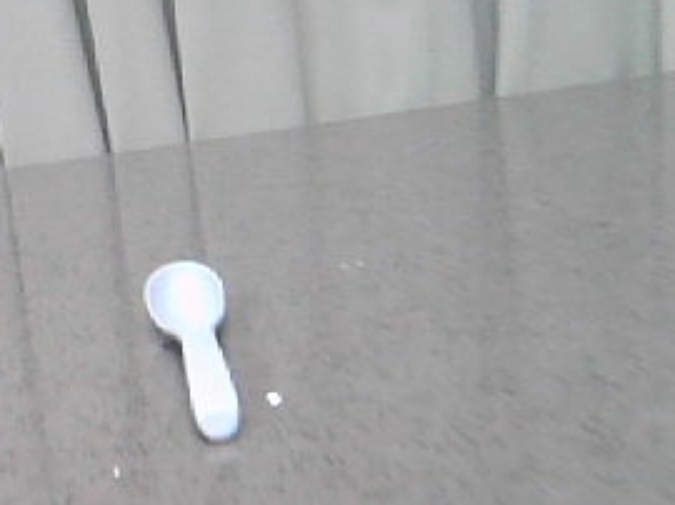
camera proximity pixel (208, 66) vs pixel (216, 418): pixel (216, 418)
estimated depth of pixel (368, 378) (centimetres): 50
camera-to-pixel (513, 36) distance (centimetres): 97
